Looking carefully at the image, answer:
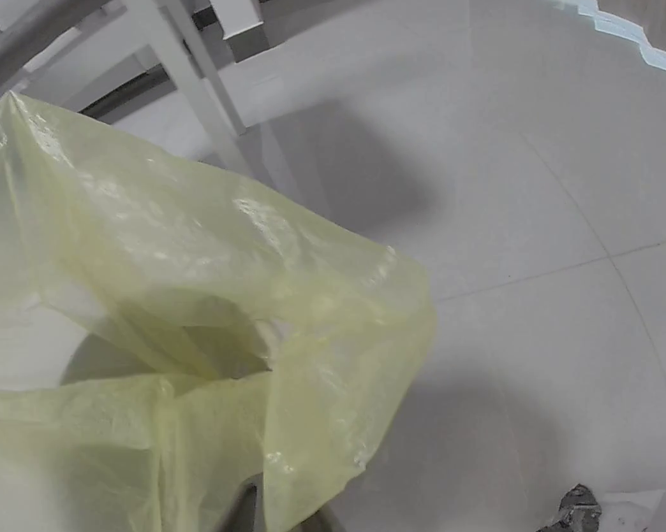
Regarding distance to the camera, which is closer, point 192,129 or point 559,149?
point 559,149

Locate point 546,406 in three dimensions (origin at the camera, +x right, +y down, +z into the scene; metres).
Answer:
(0.259, 0.155, 0.343)

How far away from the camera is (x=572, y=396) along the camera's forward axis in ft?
1.122

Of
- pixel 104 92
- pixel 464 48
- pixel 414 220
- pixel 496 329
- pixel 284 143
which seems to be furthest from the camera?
pixel 104 92

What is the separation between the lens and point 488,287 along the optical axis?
1.441 feet

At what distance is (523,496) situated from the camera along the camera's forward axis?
295mm

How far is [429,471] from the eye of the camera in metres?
0.331

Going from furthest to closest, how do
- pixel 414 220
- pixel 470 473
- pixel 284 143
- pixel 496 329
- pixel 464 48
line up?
pixel 464 48
pixel 284 143
pixel 414 220
pixel 496 329
pixel 470 473

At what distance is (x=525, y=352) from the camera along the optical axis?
38.3cm

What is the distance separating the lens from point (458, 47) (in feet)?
2.649

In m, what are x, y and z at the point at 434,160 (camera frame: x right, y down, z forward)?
(0.183, -0.187, 0.585)

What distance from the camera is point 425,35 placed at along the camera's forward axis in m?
0.879

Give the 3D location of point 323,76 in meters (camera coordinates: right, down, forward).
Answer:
(-0.013, -0.509, 0.842)

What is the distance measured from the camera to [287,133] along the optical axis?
0.722 m

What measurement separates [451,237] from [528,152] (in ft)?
0.822

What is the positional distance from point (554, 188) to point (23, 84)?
28.88 inches

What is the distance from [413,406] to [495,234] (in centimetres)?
27.9

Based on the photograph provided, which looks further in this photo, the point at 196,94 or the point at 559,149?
the point at 559,149

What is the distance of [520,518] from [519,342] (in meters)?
0.207

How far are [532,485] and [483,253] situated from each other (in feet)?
1.001

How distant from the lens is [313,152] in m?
0.664

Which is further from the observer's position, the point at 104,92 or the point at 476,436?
the point at 104,92

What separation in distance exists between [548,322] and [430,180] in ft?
0.958
